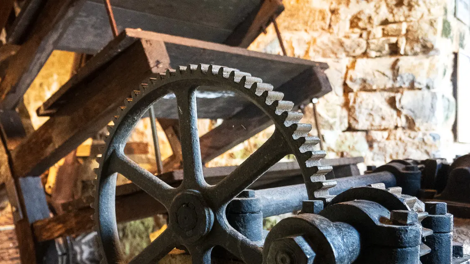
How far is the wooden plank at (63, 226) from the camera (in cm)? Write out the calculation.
Opposite edges: (33, 232), (93, 218)
Physical size: about 30.1 cm
Size in pixels = sqrt((93 - 33)^2 + (232 - 218)^2) = 62 px
Focal length: about 470 px
Depth = focal length * physical size / size in pixels = 470 * 30.1 / 62 = 228.2 cm
